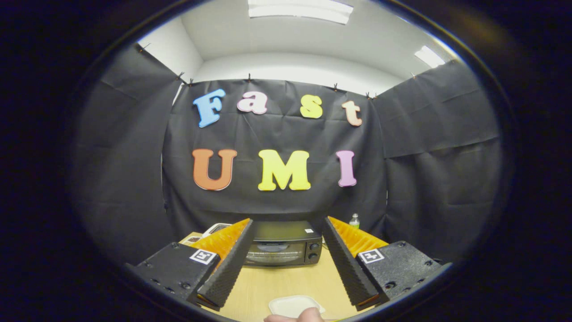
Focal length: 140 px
The small black toaster oven at 282,245 has a depth from the camera of 44.5cm.
The straight-line distance between the spot at 275,92 and the small black toaster oven at 282,245 is 117.4cm.
The Euclidean distance from the spot at 330,85 to the spot at 227,160 measures 124.3cm.
Relative to the camera, the spot at 227,160 sits at a depth of 85.4cm.
The depth of the spot at 312,99 is 109.4cm.
In this image, the depth of the spot at 330,85 is roughly 120.5cm.
The photo places the spot at 321,150 at a depth of 102.5cm.
From the spot at 346,197 to the spot at 312,99 it is 93.4cm.
